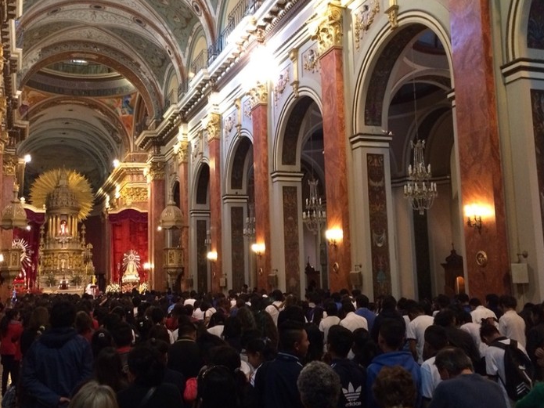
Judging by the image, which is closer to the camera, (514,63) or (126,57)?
(514,63)

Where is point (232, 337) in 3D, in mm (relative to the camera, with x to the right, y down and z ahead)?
(-337, 1125, 5439)

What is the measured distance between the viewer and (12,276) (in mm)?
18686

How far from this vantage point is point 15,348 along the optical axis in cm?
805

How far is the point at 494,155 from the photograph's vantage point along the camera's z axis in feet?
26.5

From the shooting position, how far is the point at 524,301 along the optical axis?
7784 millimetres

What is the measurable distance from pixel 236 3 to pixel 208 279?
350 inches

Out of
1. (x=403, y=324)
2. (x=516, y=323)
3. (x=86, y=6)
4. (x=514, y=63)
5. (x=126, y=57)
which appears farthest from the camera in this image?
(x=126, y=57)

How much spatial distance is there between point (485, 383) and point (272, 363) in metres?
1.16

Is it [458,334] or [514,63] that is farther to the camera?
[514,63]

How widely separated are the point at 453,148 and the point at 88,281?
2260cm

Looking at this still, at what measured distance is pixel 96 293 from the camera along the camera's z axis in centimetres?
2827

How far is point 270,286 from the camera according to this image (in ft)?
49.2

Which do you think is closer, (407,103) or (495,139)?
(495,139)

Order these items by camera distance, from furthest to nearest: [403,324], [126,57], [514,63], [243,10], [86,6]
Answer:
1. [126,57]
2. [86,6]
3. [243,10]
4. [514,63]
5. [403,324]

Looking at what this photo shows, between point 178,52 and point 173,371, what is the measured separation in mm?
20985

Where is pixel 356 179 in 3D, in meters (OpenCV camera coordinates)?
(1.54, -0.44, 11.74)

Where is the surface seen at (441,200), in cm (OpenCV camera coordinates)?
(485, -9, 1857)

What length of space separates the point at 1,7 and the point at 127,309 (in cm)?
687

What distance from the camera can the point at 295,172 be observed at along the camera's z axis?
603 inches

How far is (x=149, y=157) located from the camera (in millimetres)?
29237

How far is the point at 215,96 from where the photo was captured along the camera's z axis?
65.7ft

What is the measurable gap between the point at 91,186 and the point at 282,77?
33859 mm
